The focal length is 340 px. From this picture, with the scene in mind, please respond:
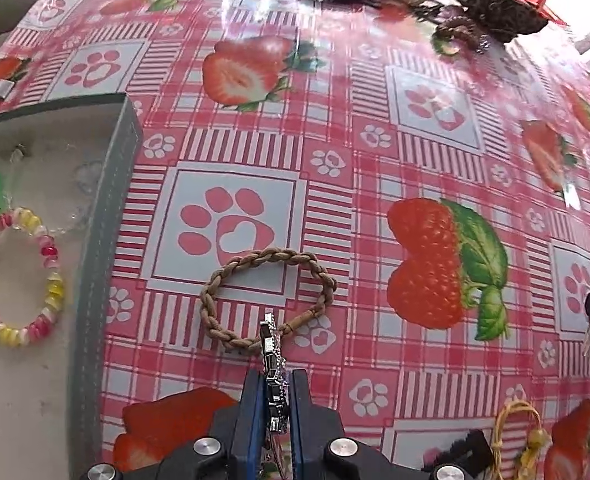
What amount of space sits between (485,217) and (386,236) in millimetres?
76

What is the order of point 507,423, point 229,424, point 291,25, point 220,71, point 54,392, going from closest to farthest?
1. point 229,424
2. point 54,392
3. point 507,423
4. point 220,71
5. point 291,25

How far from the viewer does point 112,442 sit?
0.123 metres

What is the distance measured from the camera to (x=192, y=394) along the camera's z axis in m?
0.138

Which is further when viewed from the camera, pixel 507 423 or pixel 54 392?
pixel 507 423

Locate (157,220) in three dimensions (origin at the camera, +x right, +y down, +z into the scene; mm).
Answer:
(-71, -11, 166)

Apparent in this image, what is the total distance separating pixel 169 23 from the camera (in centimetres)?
23.2

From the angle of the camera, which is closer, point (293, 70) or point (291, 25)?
point (293, 70)

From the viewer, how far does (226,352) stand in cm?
14.7

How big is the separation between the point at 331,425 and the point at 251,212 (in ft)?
0.380

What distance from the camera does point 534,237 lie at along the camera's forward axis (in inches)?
7.84

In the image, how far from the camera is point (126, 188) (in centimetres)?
16.6

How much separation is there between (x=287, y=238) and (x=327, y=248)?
0.068 ft

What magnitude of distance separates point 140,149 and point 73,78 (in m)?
0.110

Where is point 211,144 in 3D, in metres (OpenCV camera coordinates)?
(-0.047, -0.056, 0.187)

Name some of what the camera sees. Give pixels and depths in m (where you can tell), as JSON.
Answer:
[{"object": "pink-yellow beaded bracelet", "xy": [52, 274]}, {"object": "grey-walled white tray", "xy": [97, 269], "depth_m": 0.135}, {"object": "yellow cord bracelet", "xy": [518, 440]}, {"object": "braided tan bracelet", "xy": [268, 258]}, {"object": "silver star hair clip", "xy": [272, 357], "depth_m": 0.115}]

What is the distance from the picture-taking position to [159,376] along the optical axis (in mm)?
139

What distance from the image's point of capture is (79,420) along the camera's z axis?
10.3 centimetres
